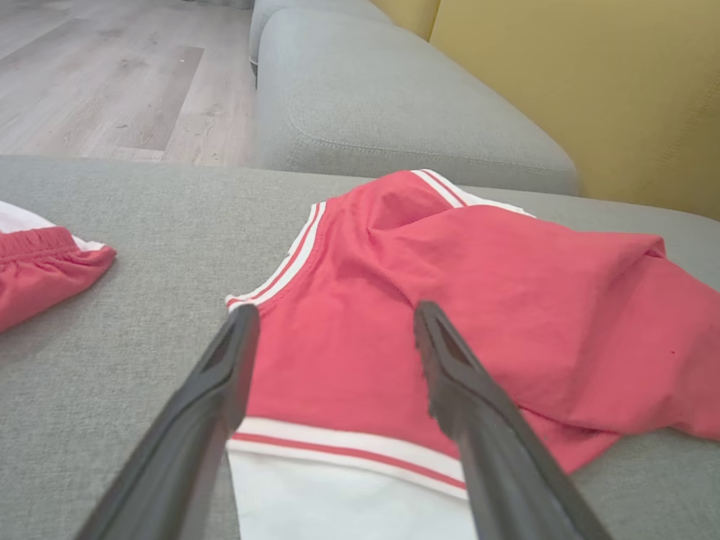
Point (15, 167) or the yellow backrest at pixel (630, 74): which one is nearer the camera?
point (15, 167)
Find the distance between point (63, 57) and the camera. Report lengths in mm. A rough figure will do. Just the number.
1584
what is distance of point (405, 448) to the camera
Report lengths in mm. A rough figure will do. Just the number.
196
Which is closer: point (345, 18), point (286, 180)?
point (286, 180)
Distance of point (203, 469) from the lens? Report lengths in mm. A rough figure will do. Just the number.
65
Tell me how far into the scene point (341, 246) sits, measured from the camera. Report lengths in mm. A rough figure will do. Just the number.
284
